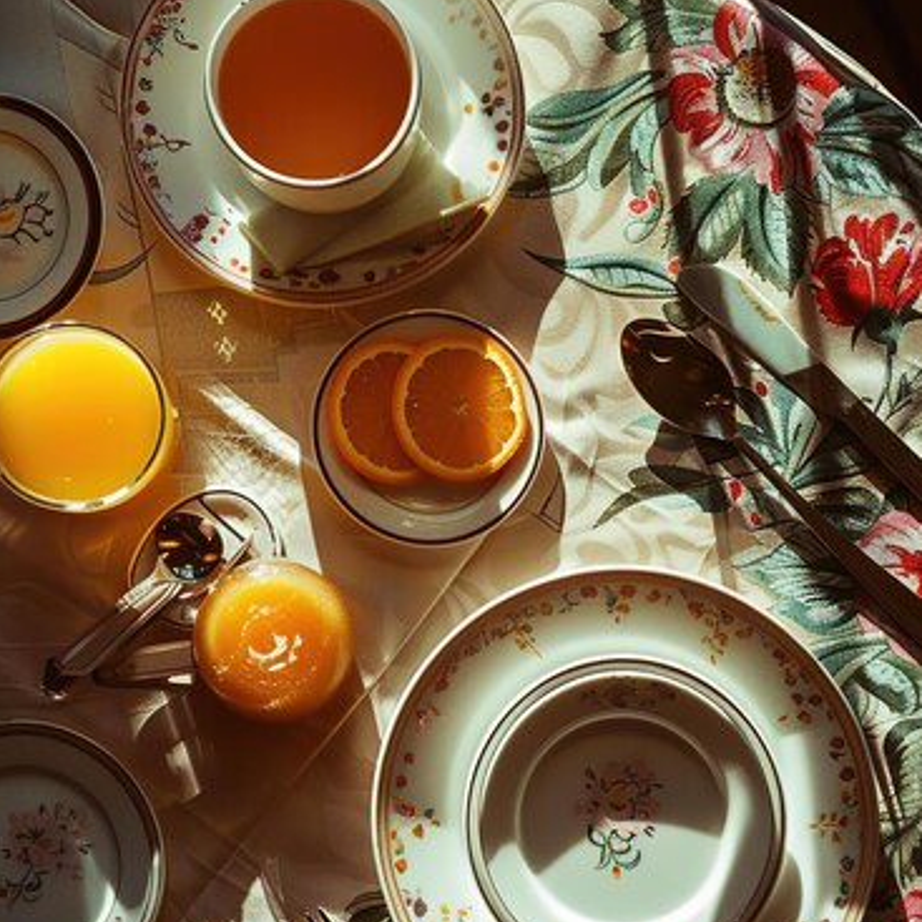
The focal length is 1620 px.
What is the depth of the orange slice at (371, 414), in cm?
113.5
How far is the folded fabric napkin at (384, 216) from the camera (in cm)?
113.5
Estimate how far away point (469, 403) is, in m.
1.116
